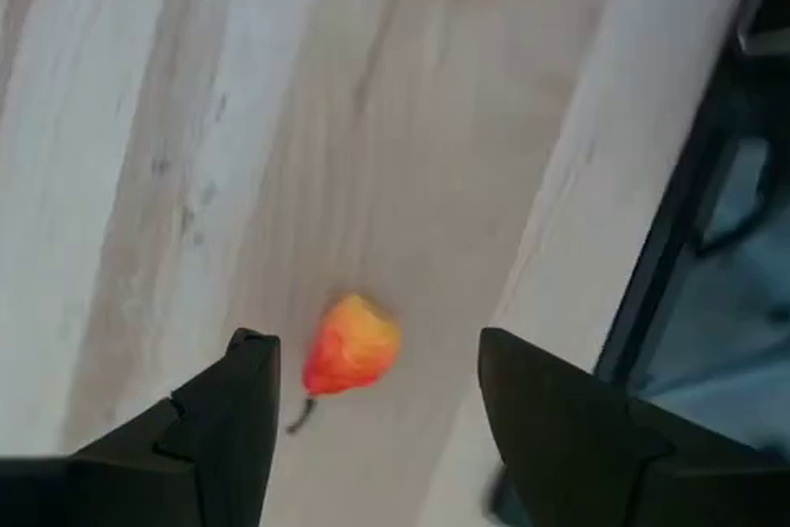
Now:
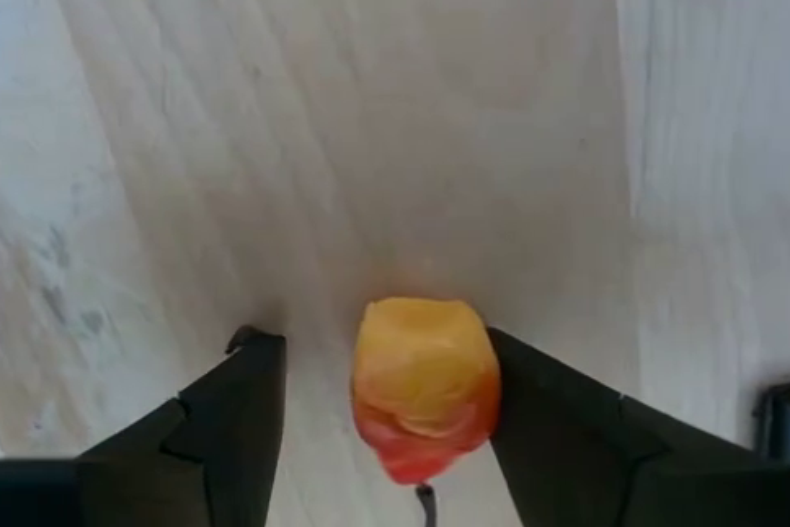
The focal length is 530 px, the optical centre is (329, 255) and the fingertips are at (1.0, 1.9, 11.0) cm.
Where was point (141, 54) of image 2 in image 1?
[310, 123]
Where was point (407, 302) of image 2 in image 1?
[360, 309]
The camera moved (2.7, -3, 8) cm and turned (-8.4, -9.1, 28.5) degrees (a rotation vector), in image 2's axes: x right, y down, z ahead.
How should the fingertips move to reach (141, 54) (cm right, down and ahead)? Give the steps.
In image 1: (310, 123)
Lens distortion: small
Without the rotation = (310, 123) rotated by (8.4, 9.1, -28.5) degrees = (309, 46)
Shift in x = 309 - 141 = 168 px
Pixels from centre = 309 - 329 = -20 px
Depth = (focal length * move right - pixels from centre * move ahead) / shift = (530 * 2.7 - (-20) * 8) / 168 = (1431 - (-160)) / 168 = 1591 / 168 = 9.5 cm
Right of the camera = (x - centre x) * depth / focal length = (141 - 329) * 9.5 / 530 = -3.4 cm
Down from the camera = (y - centre y) * depth / focal length = (54 - 255) * 9.5 / 530 = -3.6 cm
From the fingertips = (right, down, depth) - fingertips = (-3.4, -3.6, 9.5) - (1.0, 1.9, 11.0) = (-4.4, -5.5, -1.5) cm
Between the fingers? no
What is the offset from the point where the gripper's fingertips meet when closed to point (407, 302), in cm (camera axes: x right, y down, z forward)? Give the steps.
In image 1: (360, 309)
Lens distortion: small
Without the rotation = (360, 309) rotated by (8.4, 9.1, -28.5) degrees = (446, 192)
Shift in y = 192 - 302 = -110 px
Pixels from centre = 192 - 255 = -63 px
Depth = (focal length * move down - pixels from centre * move ahead) / shift = (530 * (-3) - (-63) * 8) / (-110) = (-1590 - (-504)) / (-110) = -1086 / (-110) = 9.9 cm
Right of the camera = (x - centre x) * depth / focal length = (407 - 329) * 9.9 / 530 = 1.5 cm
Down from the camera = (y - centre y) * depth / focal length = (302 - 255) * 9.9 / 530 = 0.9 cm
From the fingertips = (right, down, depth) - fingertips = (1.5, 0.9, 9.9) - (1.0, 1.9, 11.0) = (0.5, -1.0, -1.1) cm
Between the fingers? maybe
